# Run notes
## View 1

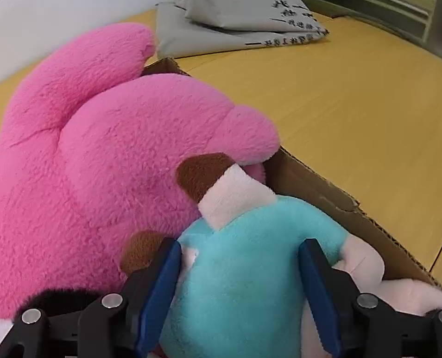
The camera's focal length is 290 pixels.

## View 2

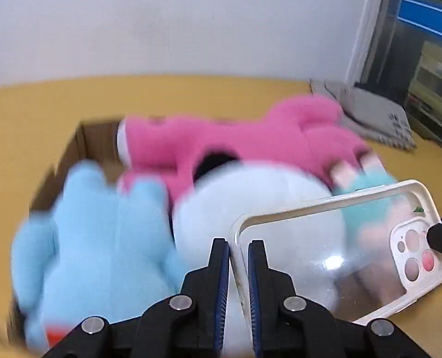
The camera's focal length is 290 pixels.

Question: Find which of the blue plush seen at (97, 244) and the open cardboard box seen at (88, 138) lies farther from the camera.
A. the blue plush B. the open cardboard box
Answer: B. the open cardboard box

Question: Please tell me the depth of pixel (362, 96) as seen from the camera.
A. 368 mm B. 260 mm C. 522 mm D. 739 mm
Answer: D. 739 mm

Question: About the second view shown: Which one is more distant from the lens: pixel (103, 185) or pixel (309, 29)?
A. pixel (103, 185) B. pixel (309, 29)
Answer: B. pixel (309, 29)

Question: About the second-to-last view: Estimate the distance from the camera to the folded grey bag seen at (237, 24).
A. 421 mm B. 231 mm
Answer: A. 421 mm

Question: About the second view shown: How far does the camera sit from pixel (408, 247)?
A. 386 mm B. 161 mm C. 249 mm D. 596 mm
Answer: B. 161 mm

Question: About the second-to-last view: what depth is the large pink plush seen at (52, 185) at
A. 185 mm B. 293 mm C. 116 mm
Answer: C. 116 mm

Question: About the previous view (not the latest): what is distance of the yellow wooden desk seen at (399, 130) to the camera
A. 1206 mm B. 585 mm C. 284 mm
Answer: C. 284 mm

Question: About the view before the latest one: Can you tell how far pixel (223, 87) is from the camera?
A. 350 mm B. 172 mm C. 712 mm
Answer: A. 350 mm

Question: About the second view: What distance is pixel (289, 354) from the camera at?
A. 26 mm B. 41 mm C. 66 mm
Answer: C. 66 mm

